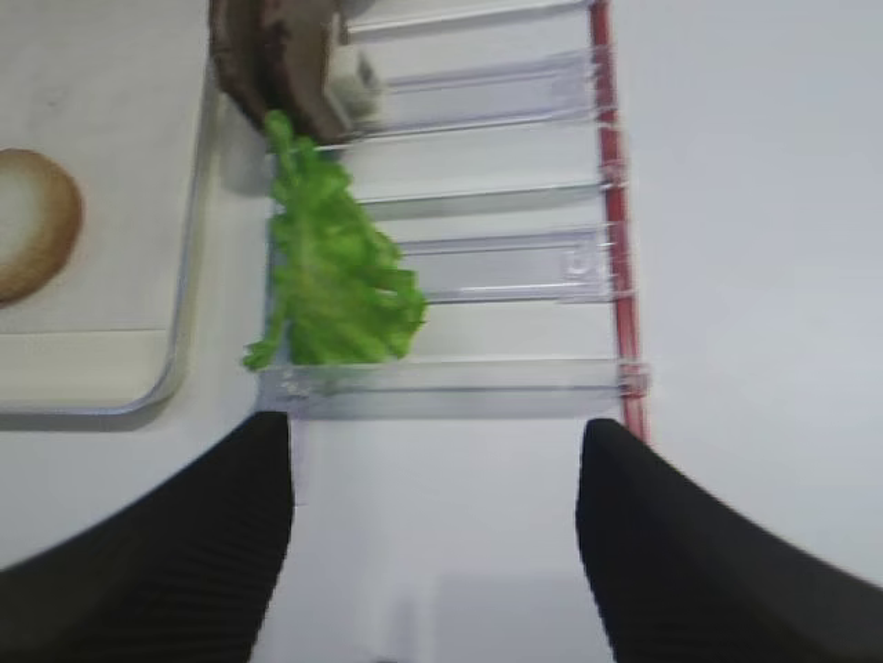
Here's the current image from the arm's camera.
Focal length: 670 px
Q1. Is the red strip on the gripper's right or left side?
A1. Right

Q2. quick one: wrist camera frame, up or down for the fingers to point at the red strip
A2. Up

